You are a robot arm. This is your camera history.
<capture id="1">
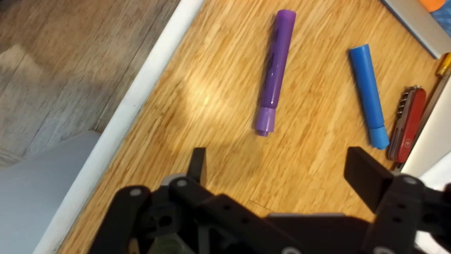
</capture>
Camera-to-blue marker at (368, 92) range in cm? 28.5 cm.
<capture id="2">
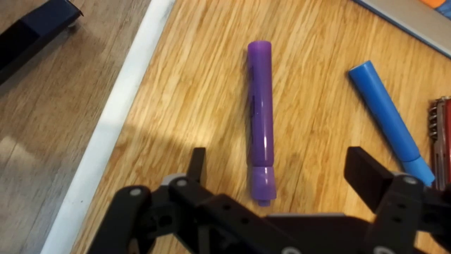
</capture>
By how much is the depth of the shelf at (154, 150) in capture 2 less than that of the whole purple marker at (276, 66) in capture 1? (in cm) 6.4 cm.
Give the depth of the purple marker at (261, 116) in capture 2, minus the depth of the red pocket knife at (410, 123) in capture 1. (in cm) -11.8 cm.
